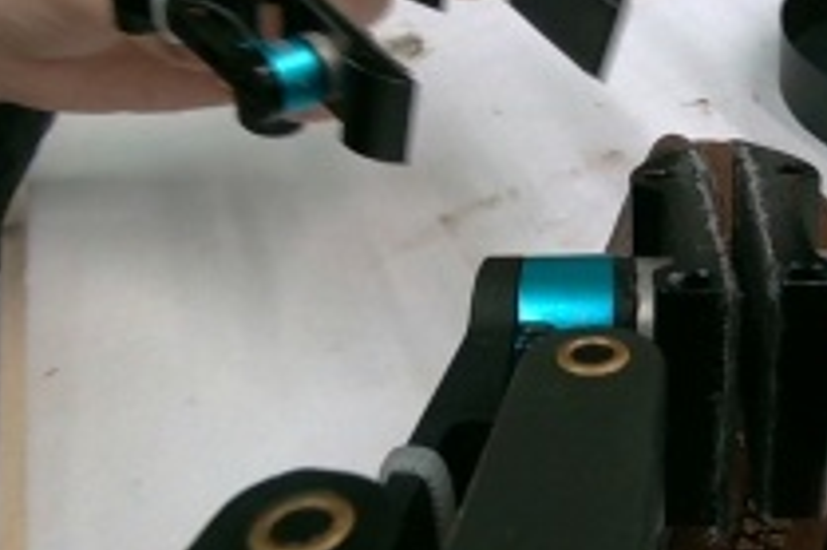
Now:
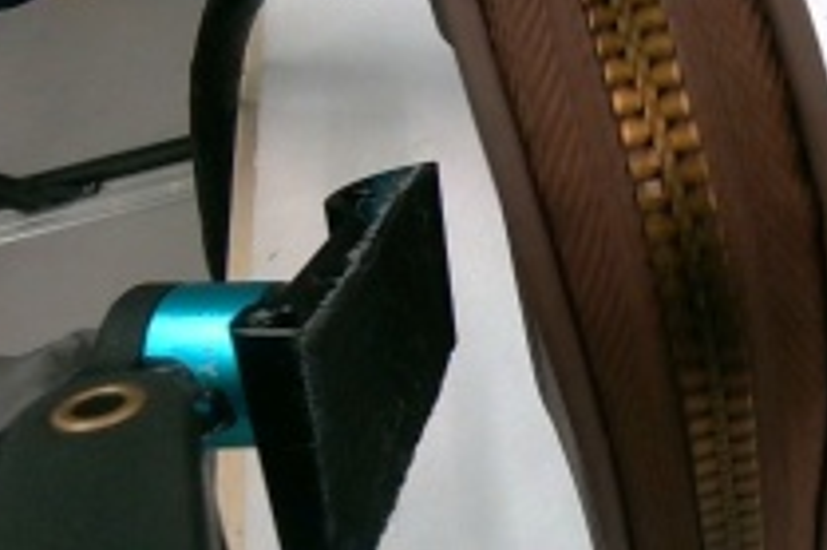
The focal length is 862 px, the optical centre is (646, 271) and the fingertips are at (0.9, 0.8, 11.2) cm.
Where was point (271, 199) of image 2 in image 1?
[44, 316]
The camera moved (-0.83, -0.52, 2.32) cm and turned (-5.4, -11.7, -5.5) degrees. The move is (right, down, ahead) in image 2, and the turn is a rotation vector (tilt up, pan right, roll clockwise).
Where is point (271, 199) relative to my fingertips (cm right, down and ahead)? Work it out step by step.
Same point in image 1: (44, 316)
Lens distortion: small
Corrected for the turn = (44, 316) rotated by (5.4, 11.7, 5.5) degrees = (277, 190)
Parallax in y = 190 - 199 = -9 px, too small to triangulate
Depth ≈ 30.0 cm
Right of the camera = (x - centre x) × depth / focal length = (271 - 646) × 30.0 / 862 = -13.1 cm
Down from the camera = (y - centre y) × depth / focal length = (199 - 271) × 30.0 / 862 = -2.5 cm
Offset = (right, down, depth) - fingertips = (-13.1, -2.5, 30.0) - (0.9, 0.8, 11.2) = (-14.0, -3.3, 18.8) cm
Would closing now pinch that exact spot? no
